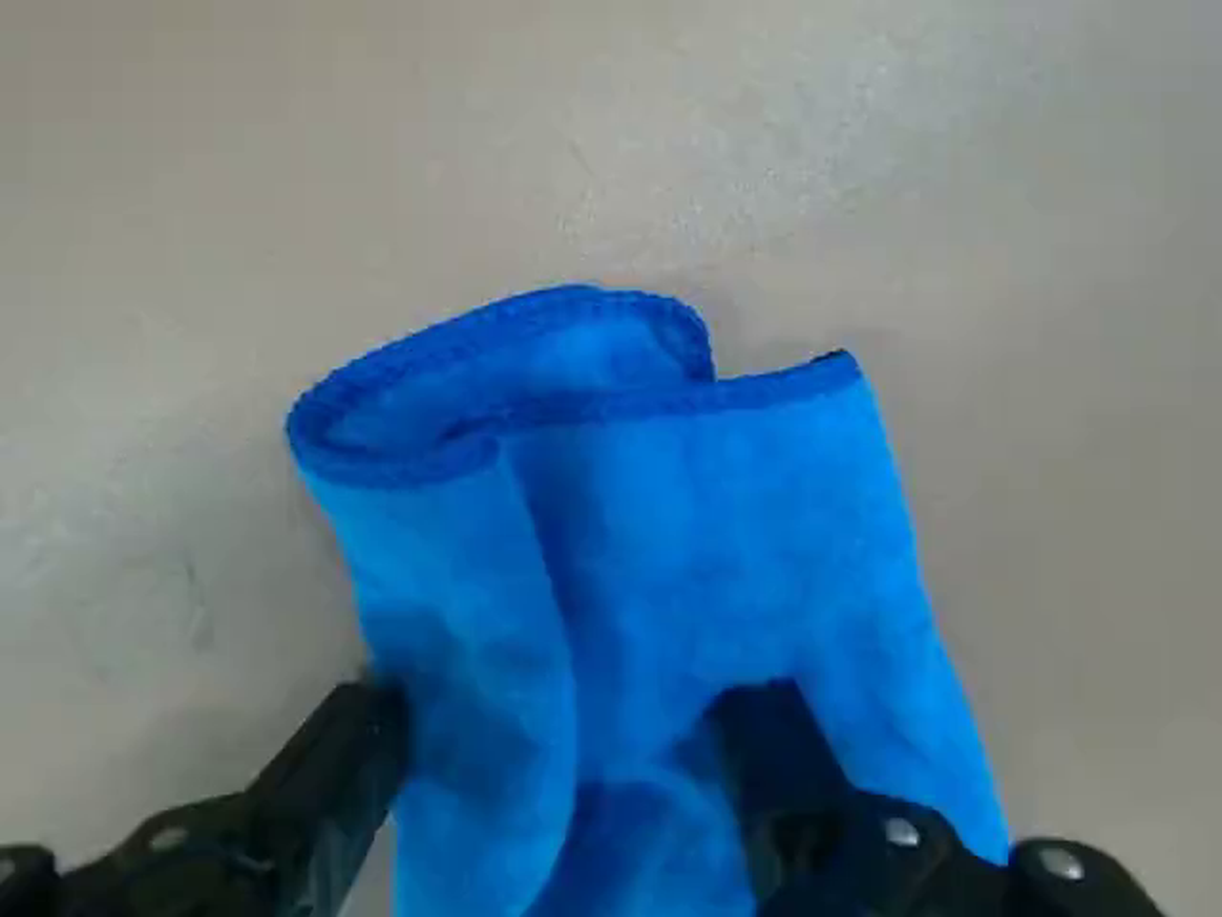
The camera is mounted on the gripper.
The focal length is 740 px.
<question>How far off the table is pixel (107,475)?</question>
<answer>0 inches</answer>
